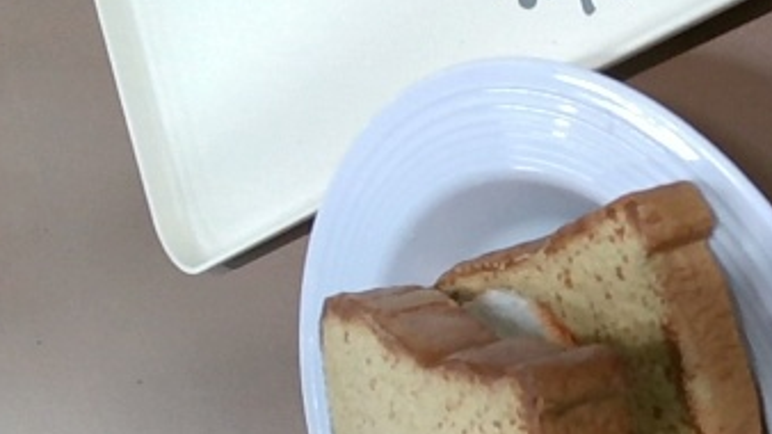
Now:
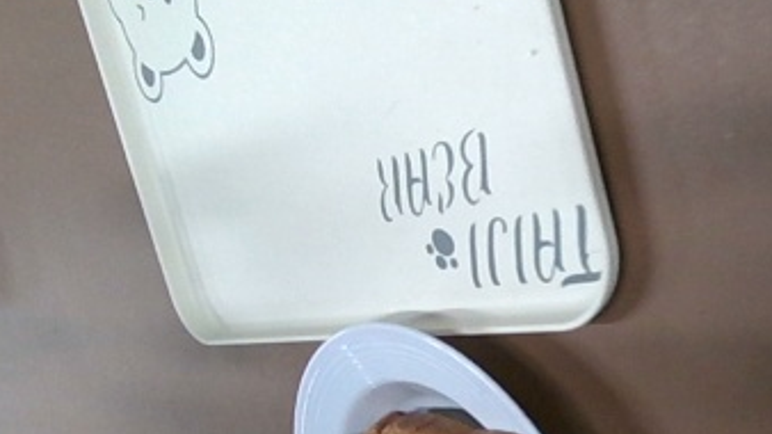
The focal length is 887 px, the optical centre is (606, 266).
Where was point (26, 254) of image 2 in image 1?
[10, 250]
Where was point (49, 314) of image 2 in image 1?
[32, 321]
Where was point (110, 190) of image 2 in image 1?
[93, 115]
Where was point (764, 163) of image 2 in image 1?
out of view
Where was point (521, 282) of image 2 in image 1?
out of view
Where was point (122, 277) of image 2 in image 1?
[105, 234]
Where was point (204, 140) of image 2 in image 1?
out of view
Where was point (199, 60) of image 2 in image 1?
out of view
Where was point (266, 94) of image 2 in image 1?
out of view
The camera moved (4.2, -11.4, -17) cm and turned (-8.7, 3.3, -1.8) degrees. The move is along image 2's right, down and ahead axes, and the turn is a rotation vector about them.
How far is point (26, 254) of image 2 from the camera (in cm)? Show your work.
Match in image 1: (10, 250)
Lens distortion: small
With the camera's turn undone = (10, 250) rotated by (8.7, -3.3, 1.8) degrees = (-75, 89)
Shift in y = 89 - 254 = -165 px
Pixels from centre = 89 - 266 = -177 px
Depth = (focal length * move down - pixels from centre * move ahead) / shift = (887 * (-11.4) - (-177) * (-17)) / (-165) = (-10111.8 - 3009) / (-165) = -13120.8 / (-165) = 79.5 cm
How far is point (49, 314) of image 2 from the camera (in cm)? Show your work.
Match in image 1: (32, 321)
Lens distortion: small
With the camera's turn undone = (32, 321) rotated by (8.7, -3.3, 1.8) degrees = (-45, 166)
Shift in y = 166 - 314 = -148 px
Pixels from centre = 166 - 266 = -100 px
Depth = (focal length * move down - pixels from centre * move ahead) / shift = (887 * (-11.4) - (-100) * (-17)) / (-148) = (-10111.8 - 1700) / (-148) = -11811.8 / (-148) = 79.8 cm
